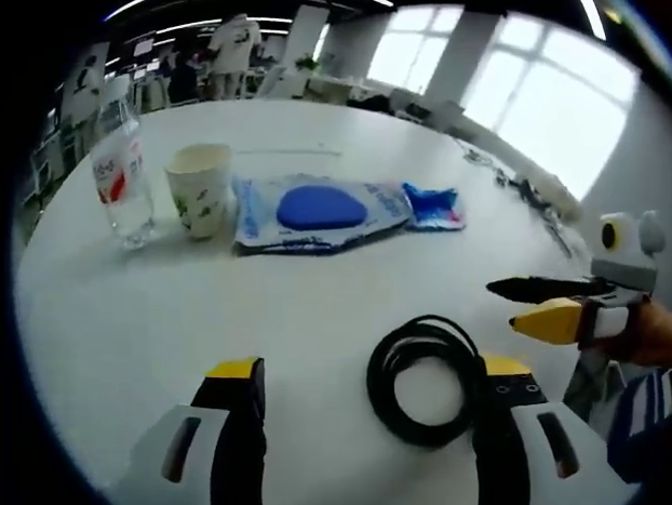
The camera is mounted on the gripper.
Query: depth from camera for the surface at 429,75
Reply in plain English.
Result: Approximately 228.2 cm.
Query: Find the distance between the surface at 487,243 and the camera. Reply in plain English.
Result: Roughly 33.8 cm from the viewpoint.
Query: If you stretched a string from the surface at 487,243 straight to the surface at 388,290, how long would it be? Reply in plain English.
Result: Estimated: 24.9 cm.
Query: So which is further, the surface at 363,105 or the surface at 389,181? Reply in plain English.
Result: Probably the surface at 363,105.
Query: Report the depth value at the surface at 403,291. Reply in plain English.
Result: 22.3 cm, roughly.
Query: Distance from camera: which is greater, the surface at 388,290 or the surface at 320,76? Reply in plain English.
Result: The surface at 320,76, I'd say.
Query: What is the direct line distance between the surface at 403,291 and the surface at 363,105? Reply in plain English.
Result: Estimated: 260.5 cm.
